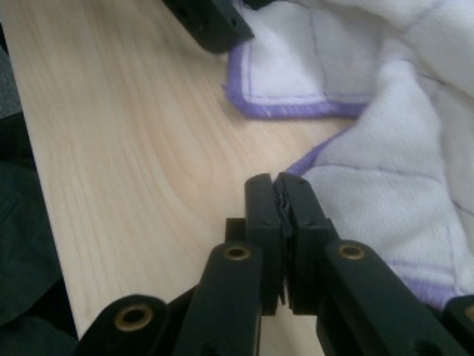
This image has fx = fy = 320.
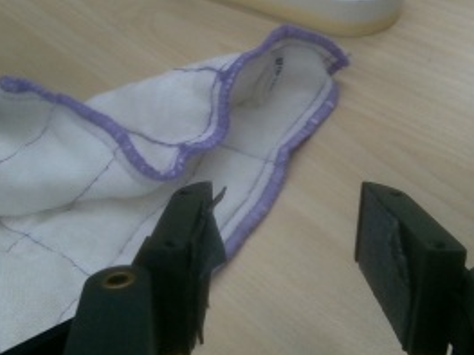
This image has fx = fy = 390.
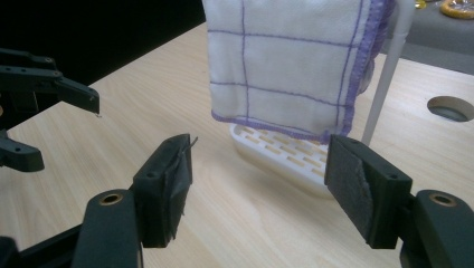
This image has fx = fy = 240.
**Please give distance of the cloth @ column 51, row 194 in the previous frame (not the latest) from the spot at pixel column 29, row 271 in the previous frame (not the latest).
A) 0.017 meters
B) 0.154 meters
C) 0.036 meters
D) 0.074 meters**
C

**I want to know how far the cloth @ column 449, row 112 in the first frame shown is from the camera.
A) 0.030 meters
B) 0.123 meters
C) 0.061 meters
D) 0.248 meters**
B

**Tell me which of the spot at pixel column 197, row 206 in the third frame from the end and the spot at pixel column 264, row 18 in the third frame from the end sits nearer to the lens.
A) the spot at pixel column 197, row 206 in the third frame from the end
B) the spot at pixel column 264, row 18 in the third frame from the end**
A

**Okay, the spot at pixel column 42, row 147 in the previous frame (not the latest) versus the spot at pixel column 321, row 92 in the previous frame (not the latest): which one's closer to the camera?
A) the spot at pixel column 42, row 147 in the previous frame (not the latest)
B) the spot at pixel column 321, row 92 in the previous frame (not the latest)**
A

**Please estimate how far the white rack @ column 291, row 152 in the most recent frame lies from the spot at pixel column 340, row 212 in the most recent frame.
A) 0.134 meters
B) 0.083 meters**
B

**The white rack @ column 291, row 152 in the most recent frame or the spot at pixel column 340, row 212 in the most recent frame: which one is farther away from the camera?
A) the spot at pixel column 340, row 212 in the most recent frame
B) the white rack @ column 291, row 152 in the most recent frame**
B

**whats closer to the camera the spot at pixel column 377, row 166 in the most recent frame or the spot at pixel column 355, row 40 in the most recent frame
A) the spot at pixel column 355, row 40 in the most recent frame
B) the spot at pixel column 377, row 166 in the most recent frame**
B

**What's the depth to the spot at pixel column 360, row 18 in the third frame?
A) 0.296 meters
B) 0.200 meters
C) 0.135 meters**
C

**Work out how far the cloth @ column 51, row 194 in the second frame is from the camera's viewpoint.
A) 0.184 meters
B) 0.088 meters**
A

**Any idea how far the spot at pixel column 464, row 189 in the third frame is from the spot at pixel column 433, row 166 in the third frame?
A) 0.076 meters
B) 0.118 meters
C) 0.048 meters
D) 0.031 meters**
D

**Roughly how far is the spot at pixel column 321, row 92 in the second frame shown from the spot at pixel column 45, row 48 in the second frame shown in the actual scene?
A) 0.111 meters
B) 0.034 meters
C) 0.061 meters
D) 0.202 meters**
D

